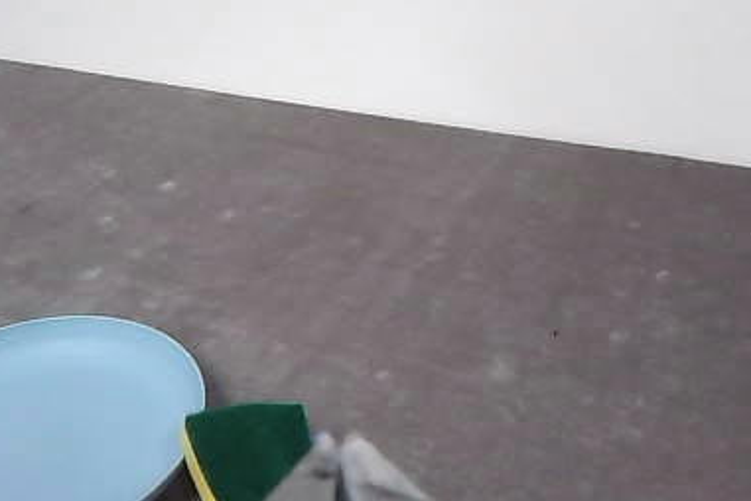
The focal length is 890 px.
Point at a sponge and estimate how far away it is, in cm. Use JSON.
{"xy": [249, 454], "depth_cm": 45.0}
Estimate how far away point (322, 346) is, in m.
0.59
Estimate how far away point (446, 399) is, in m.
0.54
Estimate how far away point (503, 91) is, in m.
0.81
